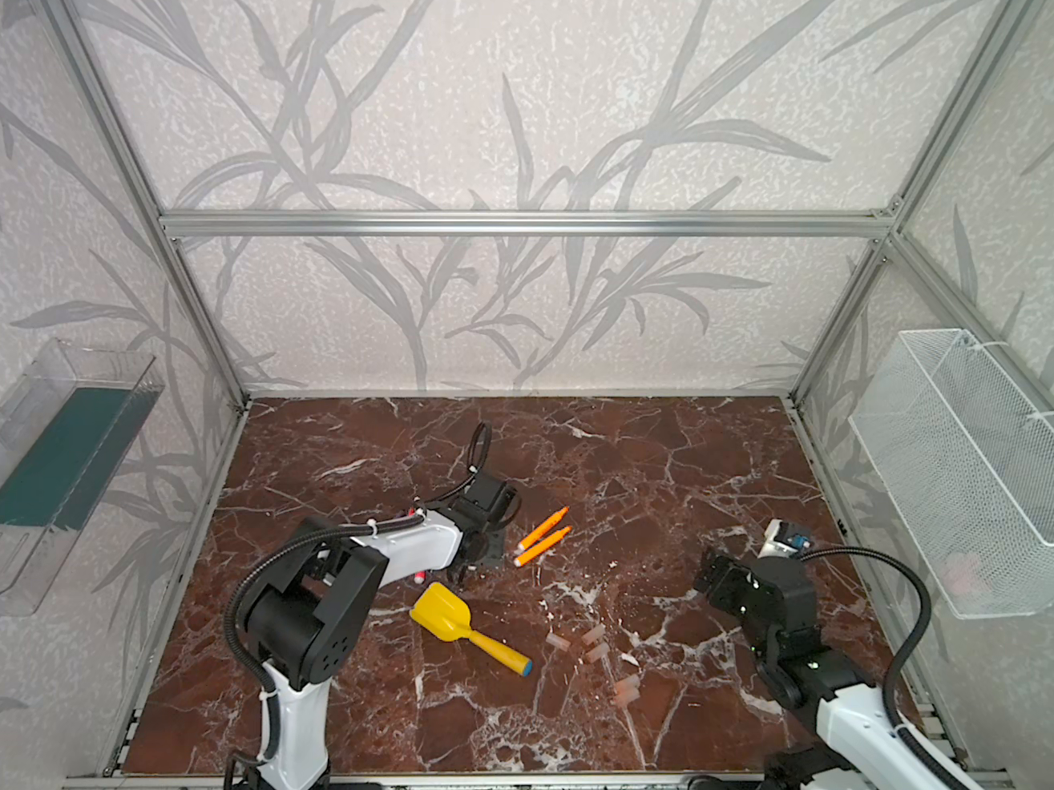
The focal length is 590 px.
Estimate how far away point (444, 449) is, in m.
1.15
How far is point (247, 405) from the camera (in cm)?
125.2
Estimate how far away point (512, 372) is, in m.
1.24
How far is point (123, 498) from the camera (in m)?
0.92
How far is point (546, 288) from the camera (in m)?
1.09
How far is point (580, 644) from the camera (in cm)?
90.1
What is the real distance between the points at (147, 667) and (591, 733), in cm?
68.8
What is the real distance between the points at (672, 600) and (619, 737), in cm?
23.3
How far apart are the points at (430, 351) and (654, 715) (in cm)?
76.7
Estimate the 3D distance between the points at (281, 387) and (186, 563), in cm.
41.3
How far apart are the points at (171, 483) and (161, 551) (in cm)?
11.9
